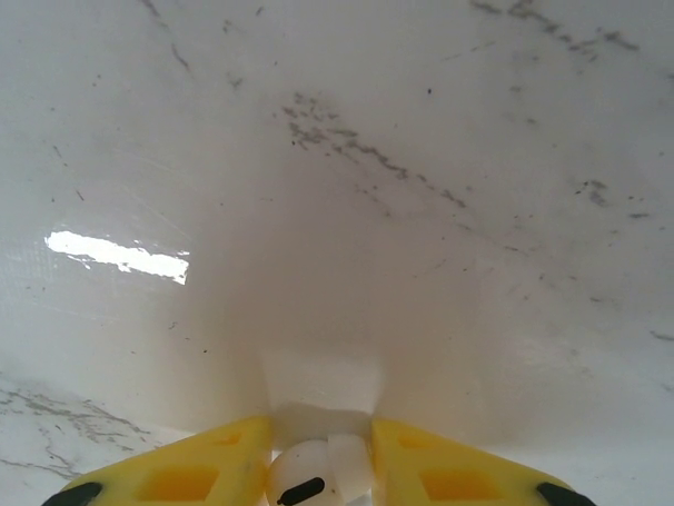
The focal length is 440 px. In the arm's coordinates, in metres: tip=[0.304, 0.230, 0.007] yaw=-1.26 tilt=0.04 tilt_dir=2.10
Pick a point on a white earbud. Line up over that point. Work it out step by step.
White earbud: at (313, 486)
Where the gripper would land: (320, 437)
Gap right in the picture ≈ 0.000 m
Gap up in the picture ≈ -0.001 m
Picture right, in the arm's axes = (cos(yaw), sin(yaw)) = (cos(-1.26), sin(-1.26)) = (0.306, -0.952)
Picture up, in the arm's axes = (-sin(yaw), cos(yaw)) = (0.952, 0.306)
Move = gap right × picture right + gap up × picture up = 0.000 × (0.306, -0.952) + (-0.001) × (0.952, 0.306) = (-0.001, 0.000) m
Goal = tip + move = (0.304, 0.230) + (-0.001, 0.000) = (0.303, 0.230) m
Distance to move = √((-0.001)² + 0.000²) = 0.001 m
Lined up to begin with (within 0.02 m)? 0.001 < 0.02, so yes
